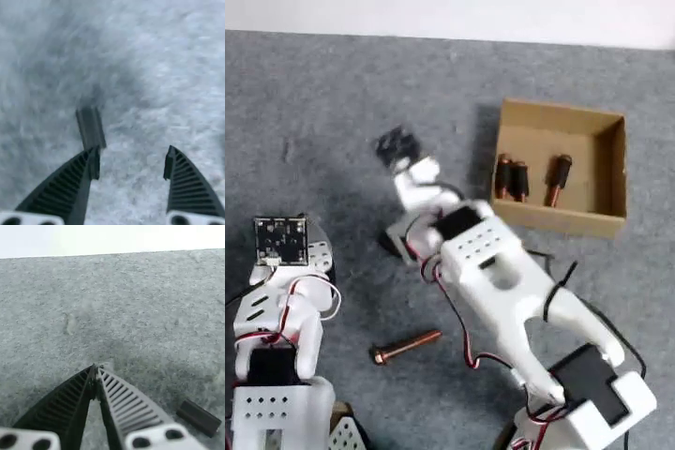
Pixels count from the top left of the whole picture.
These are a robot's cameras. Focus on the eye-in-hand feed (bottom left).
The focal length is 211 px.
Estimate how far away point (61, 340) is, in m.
0.269
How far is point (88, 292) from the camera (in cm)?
33.5
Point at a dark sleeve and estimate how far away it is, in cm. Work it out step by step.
Position in the image: (197, 416)
Endpoints: (193, 426), (204, 409)
Apparent size = sqrt((204 - 193)^2 + (426 - 409)^2) = 20 px
Actual size: about 1.7 cm
Distance from the camera = focal length * actual size / apparent size = 211 * 1.7 / 20 = 17.9 cm
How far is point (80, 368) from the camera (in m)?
0.237
